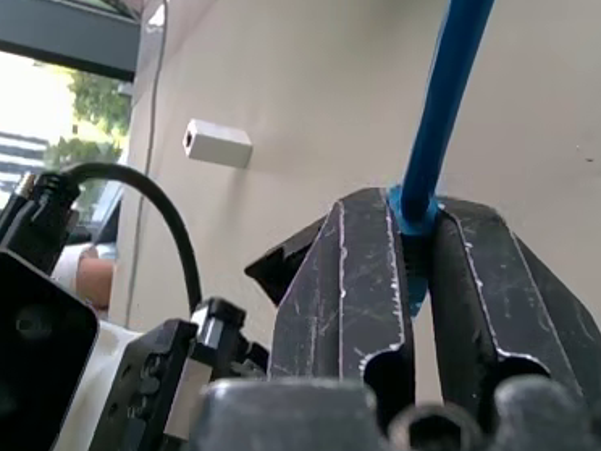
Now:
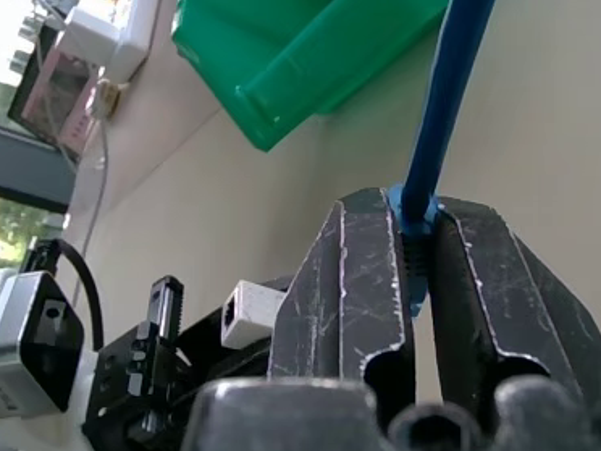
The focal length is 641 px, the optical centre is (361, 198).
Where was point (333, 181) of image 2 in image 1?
out of view
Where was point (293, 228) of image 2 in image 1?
[360, 18]
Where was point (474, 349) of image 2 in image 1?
on the gripper
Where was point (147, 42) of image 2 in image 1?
out of view
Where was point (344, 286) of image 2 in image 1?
on the gripper
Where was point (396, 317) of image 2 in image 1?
on the gripper
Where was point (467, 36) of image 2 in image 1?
on the gripper
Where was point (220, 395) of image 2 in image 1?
on the gripper
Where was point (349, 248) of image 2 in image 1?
on the gripper
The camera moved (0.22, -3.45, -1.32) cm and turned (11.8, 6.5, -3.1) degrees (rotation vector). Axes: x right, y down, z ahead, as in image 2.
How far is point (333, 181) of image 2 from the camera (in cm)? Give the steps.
Match in image 1: out of view, so can't triangulate
Estimated depth ~ 28.0 cm
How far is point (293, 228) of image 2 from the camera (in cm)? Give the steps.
Match in image 1: (360, 18)
Lens distortion: small
Corrected for the turn = (360, 18) rotated by (-11.8, -6.5, 3.1) degrees = (294, 152)
Parallax in y = 152 - 228 = -76 px
Pixels from centre = 152 - 198 = -46 px
Depth = (focal length * move down - pixels from centre * move ahead) / parallax = (641 * (-3.45) - (-46) * (-1.32)) / (-76) = (-2211.45 - 60.72) / (-76) = -2272.17 / (-76) = 29.9 cm
